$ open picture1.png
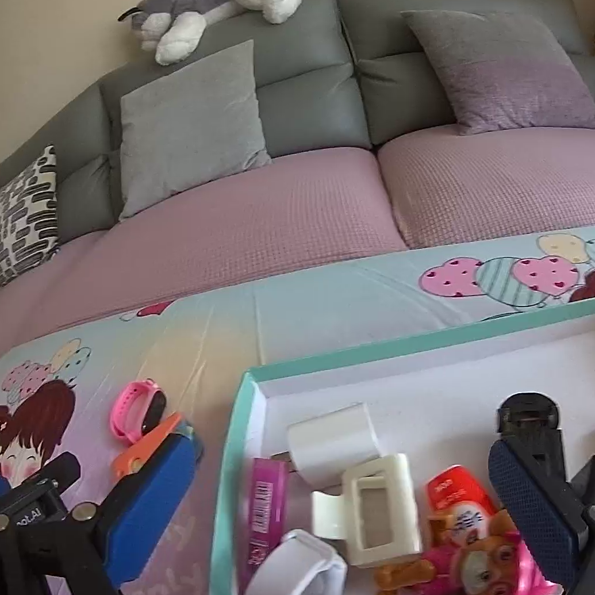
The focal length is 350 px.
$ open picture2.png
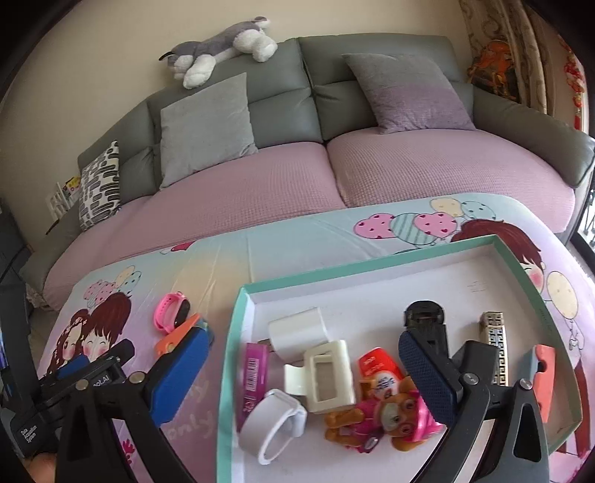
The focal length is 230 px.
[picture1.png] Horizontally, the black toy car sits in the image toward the right.
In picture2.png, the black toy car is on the right.
